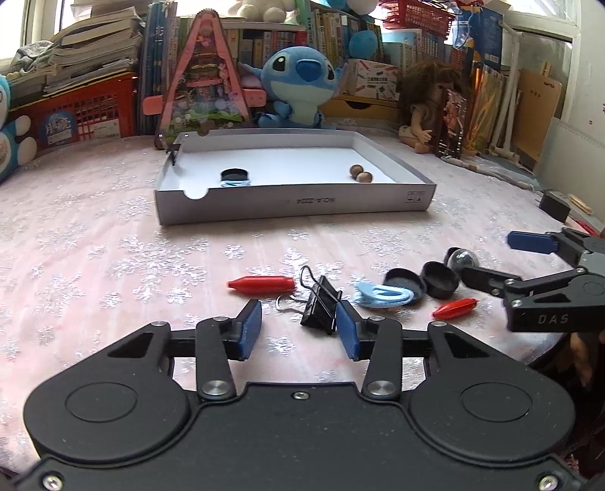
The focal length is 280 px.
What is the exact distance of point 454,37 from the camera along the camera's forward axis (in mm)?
643

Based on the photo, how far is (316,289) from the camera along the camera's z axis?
7.13 inches

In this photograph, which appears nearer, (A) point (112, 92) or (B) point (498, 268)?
(B) point (498, 268)

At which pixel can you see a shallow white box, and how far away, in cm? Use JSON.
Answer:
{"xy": [295, 206], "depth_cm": 26.7}

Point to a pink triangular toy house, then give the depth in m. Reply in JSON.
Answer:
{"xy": [204, 87], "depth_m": 0.425}

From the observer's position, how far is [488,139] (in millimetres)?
733

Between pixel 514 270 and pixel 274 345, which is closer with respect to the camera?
pixel 274 345

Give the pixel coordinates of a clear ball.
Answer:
(462, 260)

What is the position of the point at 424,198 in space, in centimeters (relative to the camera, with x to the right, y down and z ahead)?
(14.6, -4.7, 31.0)

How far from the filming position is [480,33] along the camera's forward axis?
0.571 m

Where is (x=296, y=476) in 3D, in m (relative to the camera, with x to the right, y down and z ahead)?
(-0.001, 0.041, 0.036)

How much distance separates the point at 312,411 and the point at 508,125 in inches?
40.03

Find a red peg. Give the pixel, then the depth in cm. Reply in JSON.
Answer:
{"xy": [261, 283], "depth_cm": 18.6}

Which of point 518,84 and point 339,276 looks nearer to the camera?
point 339,276

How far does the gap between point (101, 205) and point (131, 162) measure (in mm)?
134

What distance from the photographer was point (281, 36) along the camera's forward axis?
0.515 metres

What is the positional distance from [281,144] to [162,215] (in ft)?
0.912

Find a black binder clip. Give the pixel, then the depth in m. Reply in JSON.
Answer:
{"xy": [321, 304], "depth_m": 0.169}

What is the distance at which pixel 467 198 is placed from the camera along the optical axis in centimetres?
38.0

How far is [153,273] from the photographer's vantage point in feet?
0.625

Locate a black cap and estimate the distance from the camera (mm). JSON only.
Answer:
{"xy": [235, 175], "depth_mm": 324}

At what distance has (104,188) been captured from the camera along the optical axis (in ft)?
0.954

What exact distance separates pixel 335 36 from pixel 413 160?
0.385 m
